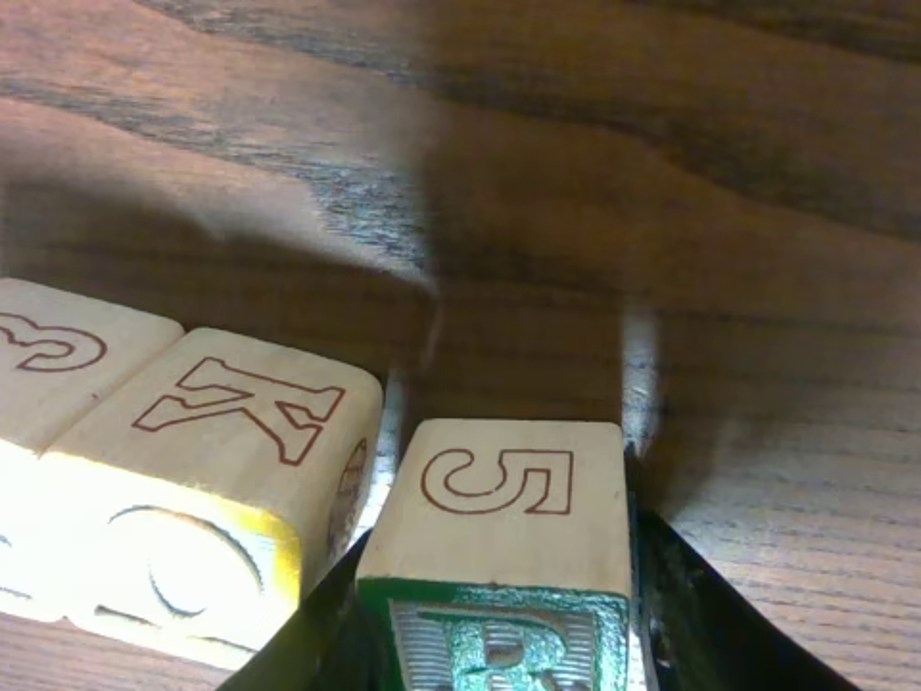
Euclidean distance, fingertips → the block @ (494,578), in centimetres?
2.9 centimetres
